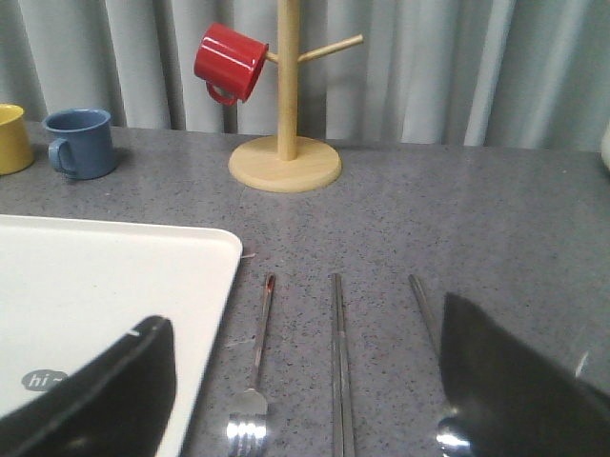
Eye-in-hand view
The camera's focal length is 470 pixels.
> Measure how far the table at pixel <477, 229> and the spot at <408, 129> are from each other.
~23.5 cm.
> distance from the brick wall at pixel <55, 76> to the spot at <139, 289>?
Not found.
> How far does the camera sit from the spot at <74, 277>?
~42.3 cm.
> Where in the image can you see a fork?
<254, 380>
> Can you tell me whether the tray at pixel <106, 277> or the spot at <346, 196> is closer to the camera?
The tray at pixel <106, 277>.
> How far away from the viewer does the spot at <195, 269> sit?
~43.5 cm.
